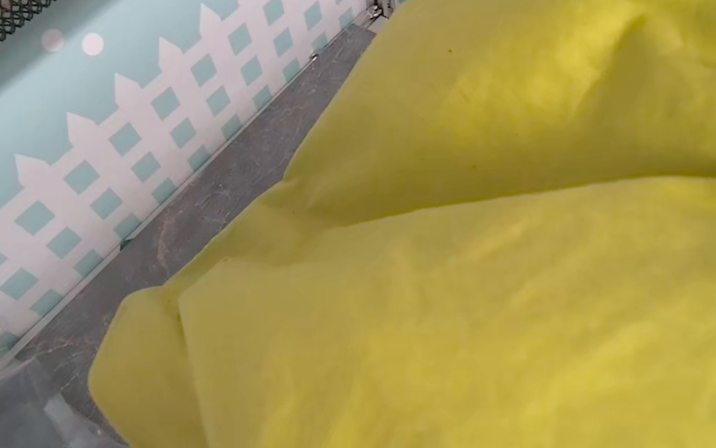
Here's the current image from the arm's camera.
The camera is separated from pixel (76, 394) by 46.3 cm.
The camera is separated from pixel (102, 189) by 51.3 cm.
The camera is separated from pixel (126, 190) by 54.0 cm.
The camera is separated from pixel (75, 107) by 44.1 cm.
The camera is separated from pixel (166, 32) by 48.1 cm.
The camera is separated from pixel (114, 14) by 42.7 cm.
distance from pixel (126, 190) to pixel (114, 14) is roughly 19.5 cm
